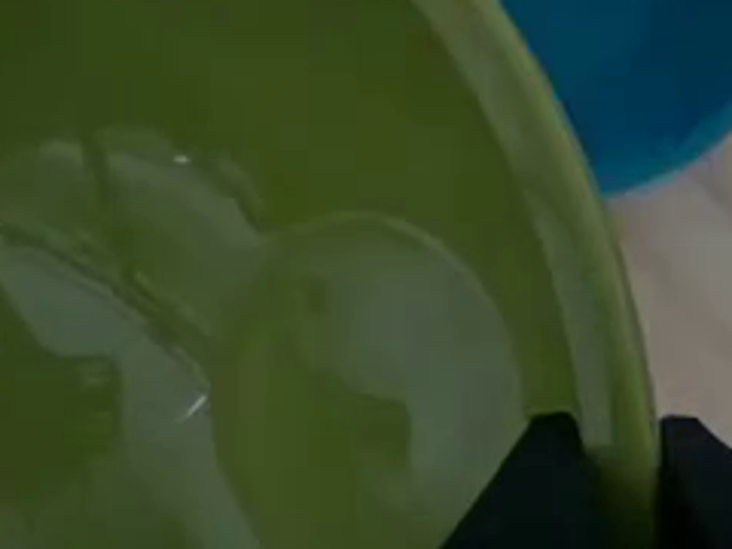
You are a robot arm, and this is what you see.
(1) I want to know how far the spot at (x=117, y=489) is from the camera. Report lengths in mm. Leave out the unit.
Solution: 185
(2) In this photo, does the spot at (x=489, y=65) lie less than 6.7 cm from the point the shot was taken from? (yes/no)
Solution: No.
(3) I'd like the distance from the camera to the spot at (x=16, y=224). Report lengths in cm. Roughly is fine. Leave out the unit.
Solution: 19
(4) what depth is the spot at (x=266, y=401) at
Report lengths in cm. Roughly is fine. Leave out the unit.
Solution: 17
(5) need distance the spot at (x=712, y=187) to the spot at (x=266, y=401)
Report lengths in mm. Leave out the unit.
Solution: 240
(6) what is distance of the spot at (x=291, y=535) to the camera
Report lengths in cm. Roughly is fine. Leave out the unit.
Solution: 17
